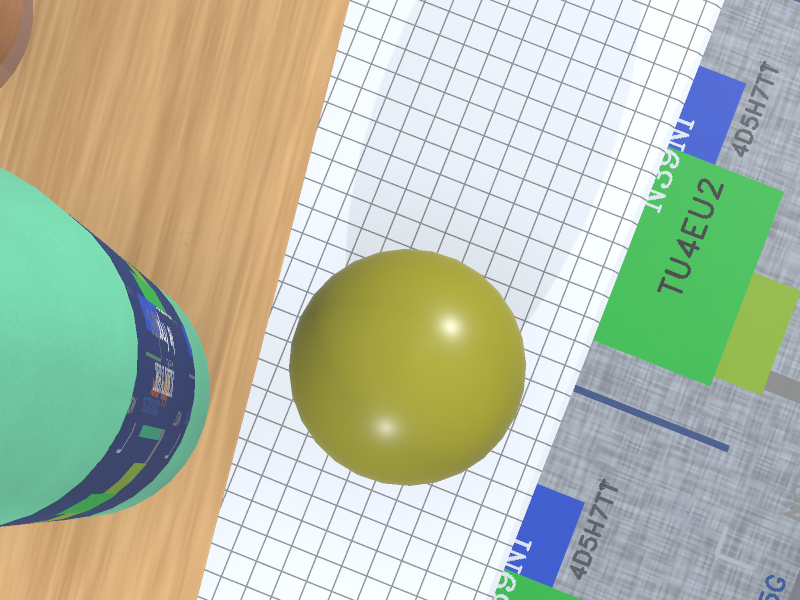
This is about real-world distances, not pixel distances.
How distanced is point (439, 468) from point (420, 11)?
0.148 m

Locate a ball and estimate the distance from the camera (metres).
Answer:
(407, 367), 0.480 metres

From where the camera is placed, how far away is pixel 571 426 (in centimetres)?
143.7

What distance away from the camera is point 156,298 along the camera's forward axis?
465 mm

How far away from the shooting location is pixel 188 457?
542 millimetres

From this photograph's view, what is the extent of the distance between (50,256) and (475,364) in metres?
0.164

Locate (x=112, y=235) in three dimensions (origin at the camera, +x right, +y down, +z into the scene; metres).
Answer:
(-0.087, -0.020, 0.551)

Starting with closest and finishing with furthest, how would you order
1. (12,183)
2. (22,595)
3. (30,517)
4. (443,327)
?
(12,183) < (30,517) < (443,327) < (22,595)

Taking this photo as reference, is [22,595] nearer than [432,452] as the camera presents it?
No

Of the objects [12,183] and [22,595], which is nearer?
[12,183]

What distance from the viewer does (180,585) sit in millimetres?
540

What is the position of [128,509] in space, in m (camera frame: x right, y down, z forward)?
(-0.081, 0.062, 0.543)

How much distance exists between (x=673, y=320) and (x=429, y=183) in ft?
3.011

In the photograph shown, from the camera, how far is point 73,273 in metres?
0.354

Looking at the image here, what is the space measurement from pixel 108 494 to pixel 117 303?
93 millimetres

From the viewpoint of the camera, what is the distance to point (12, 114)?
555 millimetres

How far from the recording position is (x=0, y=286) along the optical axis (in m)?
0.330

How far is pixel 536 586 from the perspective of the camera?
4.673 ft
